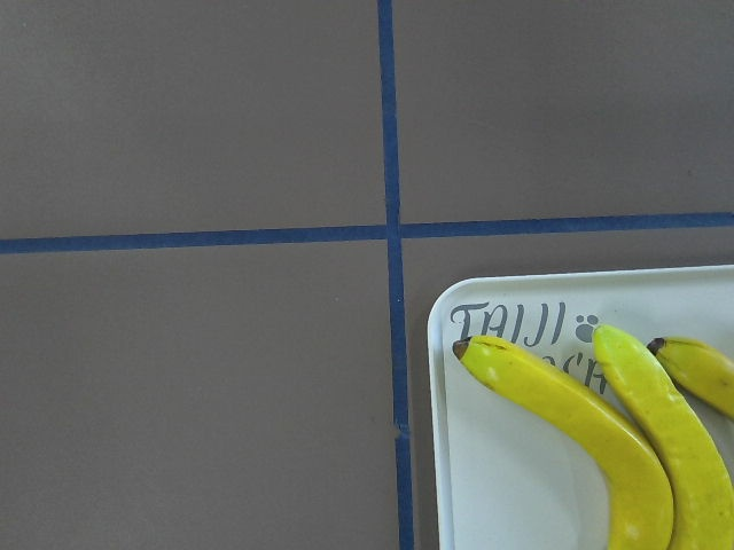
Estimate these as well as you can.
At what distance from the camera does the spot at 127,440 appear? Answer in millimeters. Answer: About 361 millimeters.
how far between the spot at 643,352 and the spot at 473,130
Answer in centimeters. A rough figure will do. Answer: Roughly 18 centimeters in a straight line.
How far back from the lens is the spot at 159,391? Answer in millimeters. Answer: Its depth is about 362 millimeters.
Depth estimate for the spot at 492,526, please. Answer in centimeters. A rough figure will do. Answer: It's about 36 centimeters away.
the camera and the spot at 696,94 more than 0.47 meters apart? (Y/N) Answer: N
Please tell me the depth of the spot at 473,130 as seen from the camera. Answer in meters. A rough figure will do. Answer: Depth: 0.37 meters.
